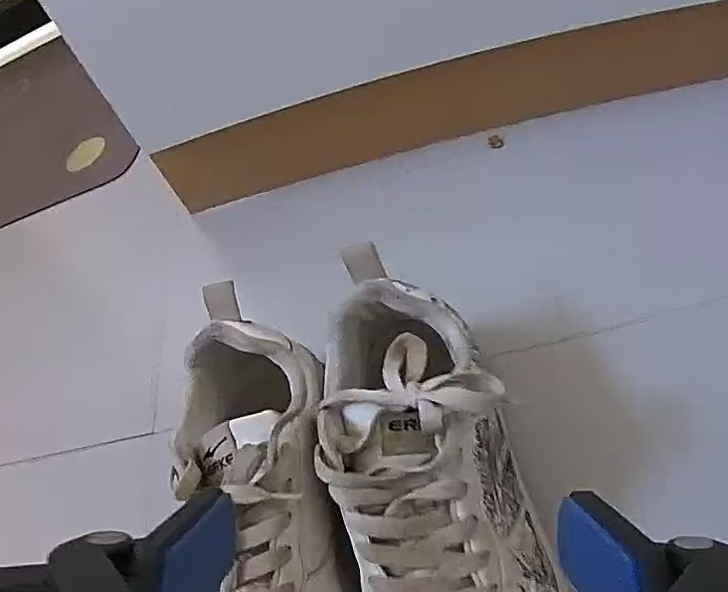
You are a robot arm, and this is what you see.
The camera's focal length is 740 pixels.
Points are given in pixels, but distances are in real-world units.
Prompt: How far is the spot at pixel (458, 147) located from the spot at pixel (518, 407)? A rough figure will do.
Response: 25 centimetres.

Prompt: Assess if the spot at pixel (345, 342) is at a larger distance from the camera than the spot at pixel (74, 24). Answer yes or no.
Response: No.

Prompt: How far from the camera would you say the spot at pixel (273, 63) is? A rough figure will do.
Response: 53 centimetres.

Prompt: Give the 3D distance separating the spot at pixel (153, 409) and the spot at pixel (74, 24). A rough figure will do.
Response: 30 centimetres.

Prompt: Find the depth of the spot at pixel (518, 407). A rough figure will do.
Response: 46 centimetres.

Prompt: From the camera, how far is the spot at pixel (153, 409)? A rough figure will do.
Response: 56 centimetres.

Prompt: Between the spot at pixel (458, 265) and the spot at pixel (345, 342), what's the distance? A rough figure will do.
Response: 16 centimetres.

